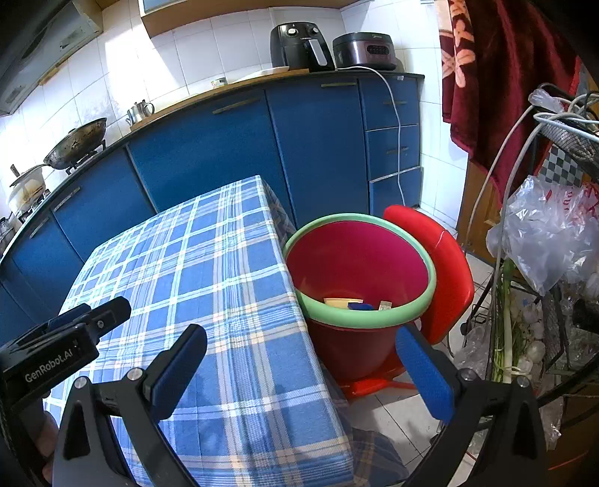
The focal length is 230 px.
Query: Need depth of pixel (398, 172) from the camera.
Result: approximately 100.5 cm
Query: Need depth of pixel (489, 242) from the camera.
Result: approximately 35.4 cm
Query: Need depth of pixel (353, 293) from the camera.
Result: approximately 52.5 cm
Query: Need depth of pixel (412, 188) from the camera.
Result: approximately 110.6 cm
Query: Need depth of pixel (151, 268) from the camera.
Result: approximately 33.0 cm
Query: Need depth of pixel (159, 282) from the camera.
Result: approximately 29.9 cm
